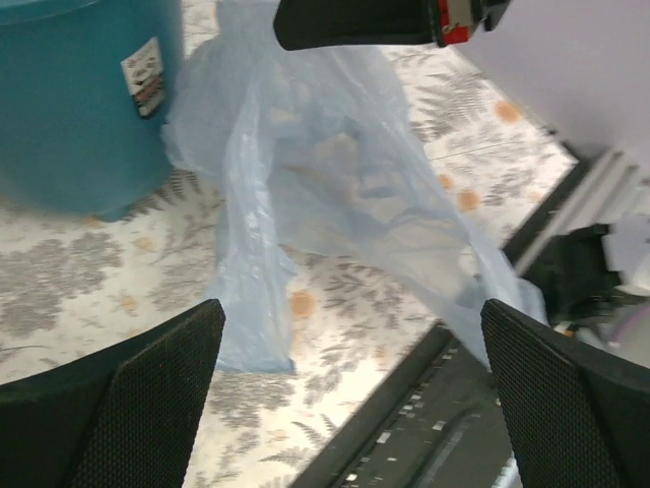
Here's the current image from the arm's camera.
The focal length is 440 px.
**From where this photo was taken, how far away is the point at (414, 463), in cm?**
~41.9 cm

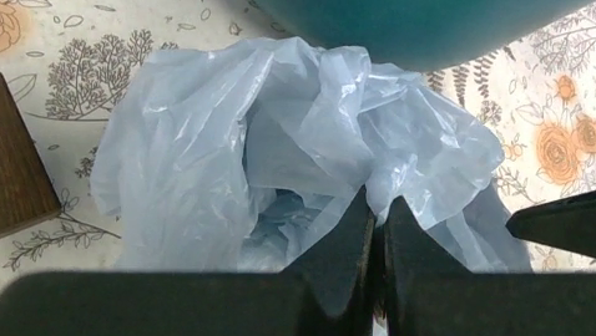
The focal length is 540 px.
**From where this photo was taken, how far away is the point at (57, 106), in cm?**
~24.5 cm

